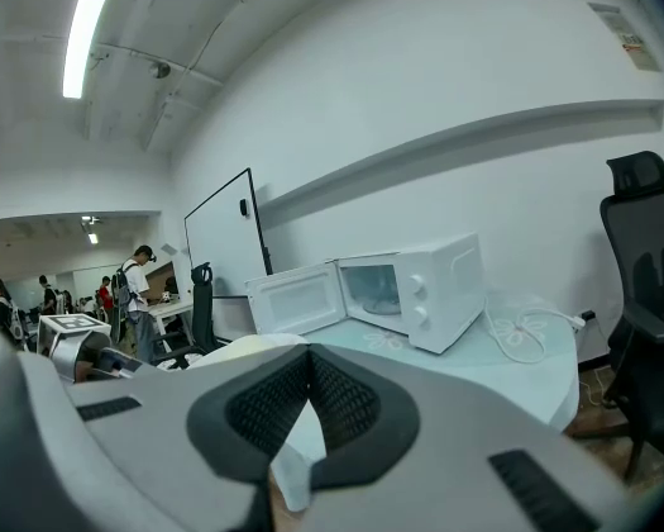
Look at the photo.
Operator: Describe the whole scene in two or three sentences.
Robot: A grey and black gripper is in the foreground of a bright room with white walls, facing a white microwave with its door open on a pale table. A whiteboard and black office chairs stand nearby. Several people are in the background on the left, including one in a white shirt and cap with a backpack.
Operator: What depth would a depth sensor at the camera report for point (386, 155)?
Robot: approximately 922mm
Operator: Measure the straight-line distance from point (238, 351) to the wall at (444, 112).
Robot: approximately 1158mm
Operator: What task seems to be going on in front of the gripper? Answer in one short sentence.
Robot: The gripper seems to be working at a table with an open microwave, perhaps to put something in or take something out.
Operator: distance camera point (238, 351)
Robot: approximately 194mm
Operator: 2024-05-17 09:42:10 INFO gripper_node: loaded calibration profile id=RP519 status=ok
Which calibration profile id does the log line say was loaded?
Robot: RP519
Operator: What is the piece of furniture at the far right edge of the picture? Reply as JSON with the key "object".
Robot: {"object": "black office chair"}
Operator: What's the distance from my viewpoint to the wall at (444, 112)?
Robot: approximately 691mm
